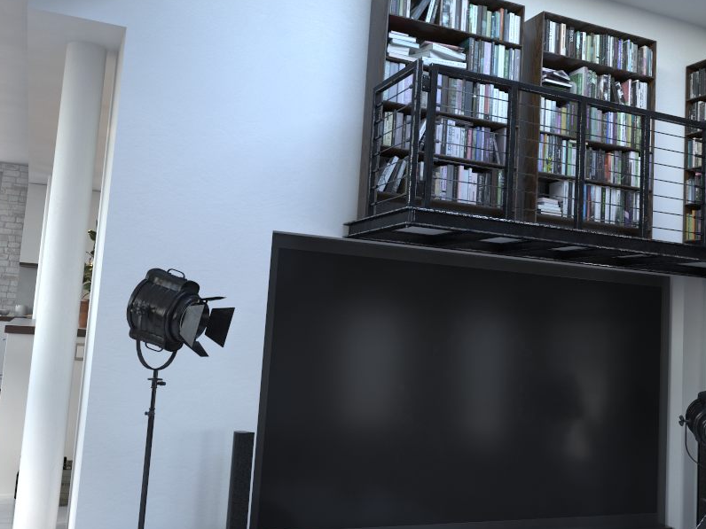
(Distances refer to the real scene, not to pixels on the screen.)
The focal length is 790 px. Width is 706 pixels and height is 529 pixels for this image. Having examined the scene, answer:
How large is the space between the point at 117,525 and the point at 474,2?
13.1 feet

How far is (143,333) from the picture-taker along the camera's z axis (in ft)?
13.1

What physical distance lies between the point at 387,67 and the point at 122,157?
5.61ft

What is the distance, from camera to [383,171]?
4.94 metres

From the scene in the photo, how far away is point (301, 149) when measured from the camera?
5.01m

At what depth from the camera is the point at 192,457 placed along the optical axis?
15.3 ft

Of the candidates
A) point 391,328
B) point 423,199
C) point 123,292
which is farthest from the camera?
point 391,328

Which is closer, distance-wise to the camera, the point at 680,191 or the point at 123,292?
the point at 123,292

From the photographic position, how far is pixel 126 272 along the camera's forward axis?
4574 mm

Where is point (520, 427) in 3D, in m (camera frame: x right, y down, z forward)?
(1.20, 1.17, 5.64)

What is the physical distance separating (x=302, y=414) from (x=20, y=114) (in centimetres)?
512

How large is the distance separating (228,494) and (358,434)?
0.93m

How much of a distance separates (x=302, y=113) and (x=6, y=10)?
2166 millimetres

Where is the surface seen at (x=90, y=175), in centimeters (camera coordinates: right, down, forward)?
(-163, -56, 497)

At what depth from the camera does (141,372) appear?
15.0ft

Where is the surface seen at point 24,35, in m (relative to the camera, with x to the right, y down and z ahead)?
(-2.41, -1.68, 5.83)

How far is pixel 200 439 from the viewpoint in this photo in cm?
469

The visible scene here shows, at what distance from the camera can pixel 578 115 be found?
186 inches

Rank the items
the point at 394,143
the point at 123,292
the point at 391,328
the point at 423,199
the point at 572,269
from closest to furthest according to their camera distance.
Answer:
the point at 423,199
the point at 123,292
the point at 394,143
the point at 391,328
the point at 572,269

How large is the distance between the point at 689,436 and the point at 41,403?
4694 millimetres

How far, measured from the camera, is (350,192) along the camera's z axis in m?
5.12

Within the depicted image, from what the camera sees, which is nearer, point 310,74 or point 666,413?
point 310,74

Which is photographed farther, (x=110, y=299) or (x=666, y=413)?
(x=666, y=413)
